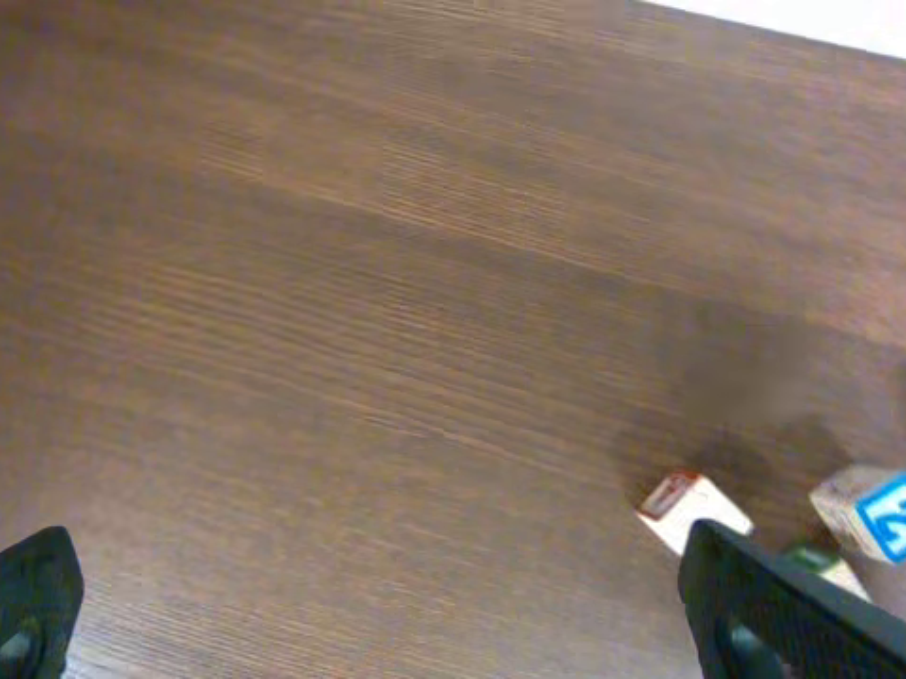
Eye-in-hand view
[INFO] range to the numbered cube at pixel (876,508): 27 cm.
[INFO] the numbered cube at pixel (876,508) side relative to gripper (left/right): Right.
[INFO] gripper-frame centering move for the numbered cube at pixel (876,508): 22 cm right and 11 cm down.
